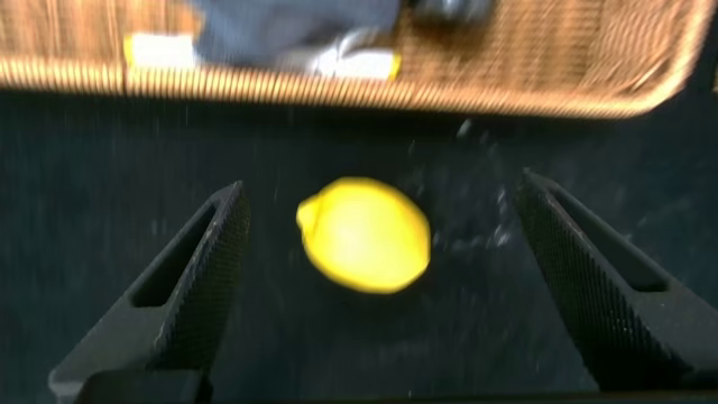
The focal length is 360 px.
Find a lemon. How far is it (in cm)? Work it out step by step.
Location: (362, 223)
Edge pixels: (332, 184), (400, 288)
Apparent size = sqrt((400 - 332)**2 + (288 - 184)**2) = 124 px
Actual size ~ 7.4 cm
Distance from the camera = focal length * actual size / apparent size = 360 * 7.4 / 124 = 21.5 cm
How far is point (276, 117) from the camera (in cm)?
23.4
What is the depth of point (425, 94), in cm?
17.2
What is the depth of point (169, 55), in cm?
18.3
